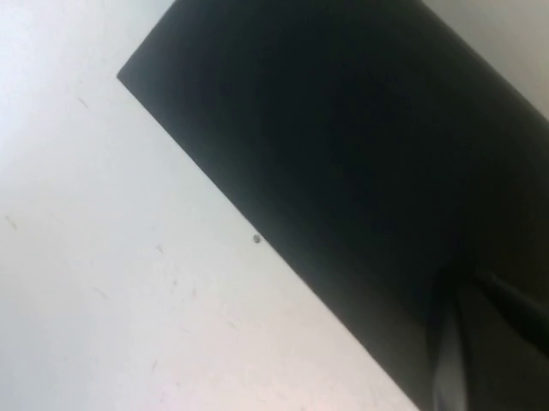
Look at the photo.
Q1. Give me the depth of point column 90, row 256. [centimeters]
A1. approx. 24.9 cm

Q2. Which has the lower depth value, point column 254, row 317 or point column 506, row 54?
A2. point column 506, row 54

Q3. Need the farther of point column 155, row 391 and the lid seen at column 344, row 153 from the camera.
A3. point column 155, row 391

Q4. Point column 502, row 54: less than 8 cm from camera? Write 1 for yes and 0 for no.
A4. 0

